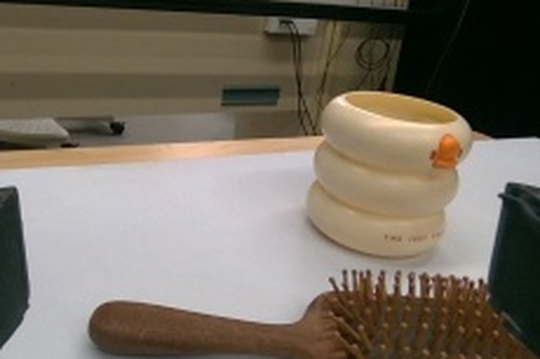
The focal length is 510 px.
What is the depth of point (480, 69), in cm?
130.0
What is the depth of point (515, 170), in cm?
55.3
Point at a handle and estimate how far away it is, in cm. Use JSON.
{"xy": [137, 329], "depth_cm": 24.6}
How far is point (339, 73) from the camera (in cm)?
177.1
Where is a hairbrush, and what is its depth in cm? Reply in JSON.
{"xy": [402, 343], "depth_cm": 23.5}
